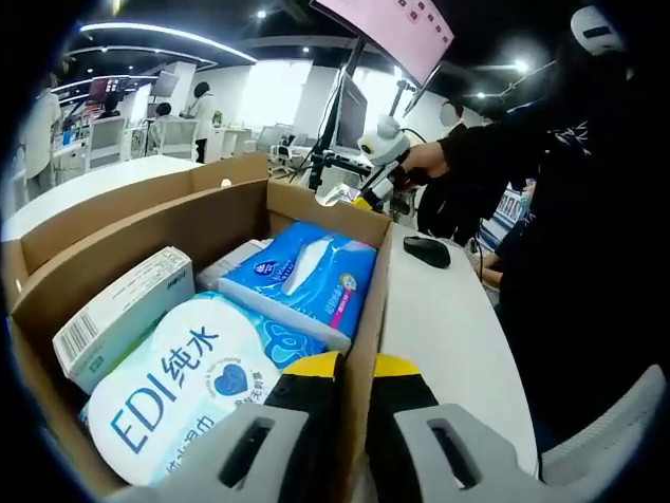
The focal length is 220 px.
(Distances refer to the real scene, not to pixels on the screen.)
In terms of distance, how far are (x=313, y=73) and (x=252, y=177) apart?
15.234 feet

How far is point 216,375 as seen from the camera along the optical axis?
71mm

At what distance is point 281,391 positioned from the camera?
0.07 metres

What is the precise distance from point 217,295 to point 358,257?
129mm

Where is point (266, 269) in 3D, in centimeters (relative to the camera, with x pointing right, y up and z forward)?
(-4.9, -1.3, 15.4)

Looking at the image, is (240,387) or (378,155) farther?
(378,155)

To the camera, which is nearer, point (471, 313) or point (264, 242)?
point (264, 242)

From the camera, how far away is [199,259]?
167 millimetres

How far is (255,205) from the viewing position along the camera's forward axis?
233 mm

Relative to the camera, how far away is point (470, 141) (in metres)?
0.31

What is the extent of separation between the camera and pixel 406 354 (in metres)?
0.18

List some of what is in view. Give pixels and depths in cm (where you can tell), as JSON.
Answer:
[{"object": "blue tissue pack", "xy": [302, 275], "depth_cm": 15.8}, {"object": "open brown cardboard box", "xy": [123, 252]}, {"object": "white-and-blue wipes pack marked EDI", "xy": [181, 384], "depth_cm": 6.1}, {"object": "black mouse", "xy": [427, 249], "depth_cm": 37.8}, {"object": "monitor", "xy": [350, 109], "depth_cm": 58.6}, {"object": "barcode", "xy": [78, 337]}]

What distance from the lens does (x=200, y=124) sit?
2.13 m

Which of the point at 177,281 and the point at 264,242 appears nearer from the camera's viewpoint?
the point at 177,281

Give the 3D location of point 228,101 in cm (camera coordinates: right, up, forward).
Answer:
(-236.1, 325.0, 364.9)

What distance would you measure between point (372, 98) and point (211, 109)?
98.91 inches

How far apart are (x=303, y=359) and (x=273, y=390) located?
2.7 cm

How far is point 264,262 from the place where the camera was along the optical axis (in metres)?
0.16
